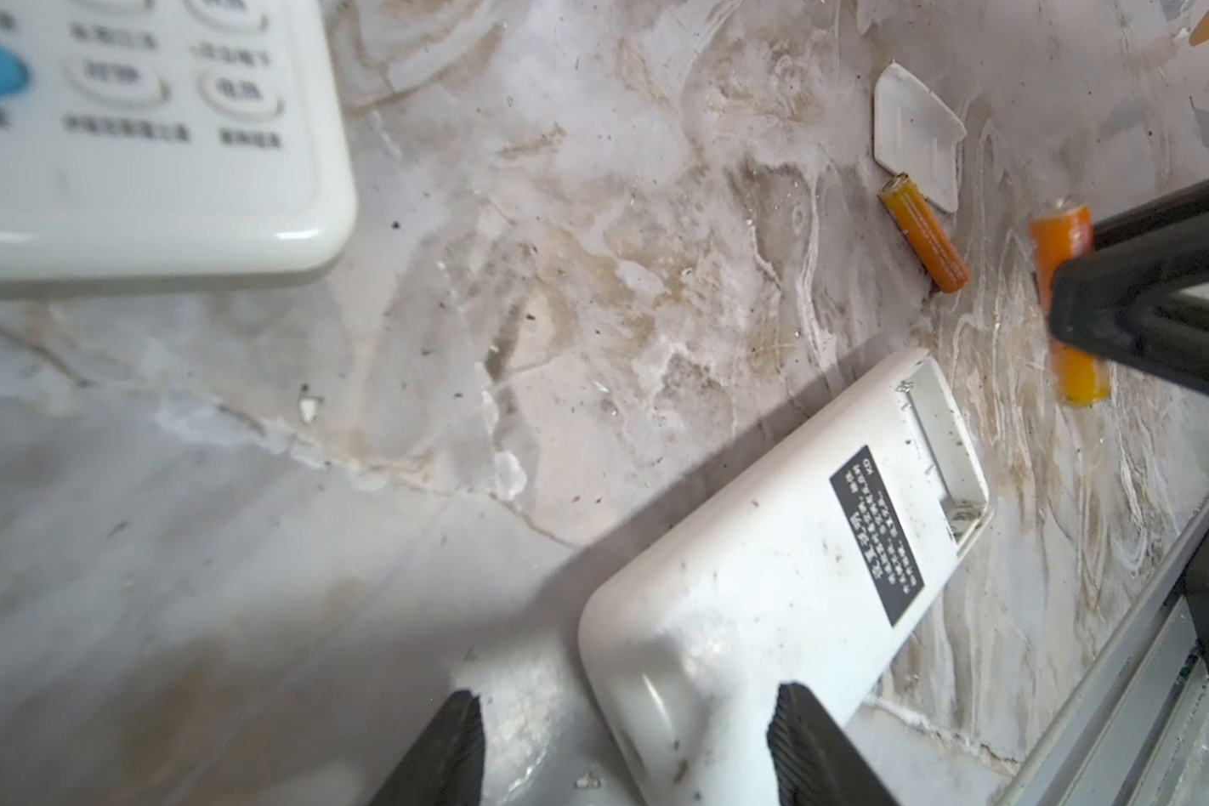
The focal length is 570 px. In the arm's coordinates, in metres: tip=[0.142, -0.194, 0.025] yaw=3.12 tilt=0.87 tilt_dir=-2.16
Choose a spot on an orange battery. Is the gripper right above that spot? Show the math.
Orange battery: pixel (901, 196)
Where the gripper would land: (592, 717)
Error right in the picture ≈ 0.115 m
Error up in the picture ≈ 0.133 m
Picture right, in the arm's axes = (cos(yaw), sin(yaw)) = (cos(3.12), sin(3.12)) = (-1.000, 0.022)
Picture up, in the arm's axes = (-sin(yaw), cos(yaw)) = (-0.022, -1.000)
Move = error right * picture right + error up * picture up = 0.115 * (-1.000, 0.022) + 0.133 * (-0.022, -1.000) = (-0.118, -0.130) m
Goal = tip + move = (0.142, -0.194) + (-0.118, -0.130) = (0.024, -0.324) m
Length of the move = sqrt((-0.118)^2 + (-0.130)^2) = 0.176 m
Lined up (within 0.02 m)? 0.176 >= 0.02, so no
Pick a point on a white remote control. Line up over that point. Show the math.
White remote control: pixel (79, 93)
Where the gripper would land: (592, 717)
Error right in the picture ≈ -0.078 m
Error up in the picture ≈ 0.075 m
Picture right, in the arm's axes = (cos(yaw), sin(yaw)) = (cos(3.12), sin(3.12)) = (-1.000, 0.022)
Picture up, in the arm's axes = (-sin(yaw), cos(yaw)) = (-0.022, -1.000)
Move = error right * picture right + error up * picture up = -0.078 * (-1.000, 0.022) + 0.075 * (-0.022, -1.000) = (0.076, -0.077) m
Goal = tip + move = (0.142, -0.194) + (0.076, -0.077) = (0.218, -0.271) m
Length of the move = sqrt(0.076^2 + (-0.077)^2) = 0.108 m
Lined up already (within 0.02 m)? 0.108 >= 0.02, so no
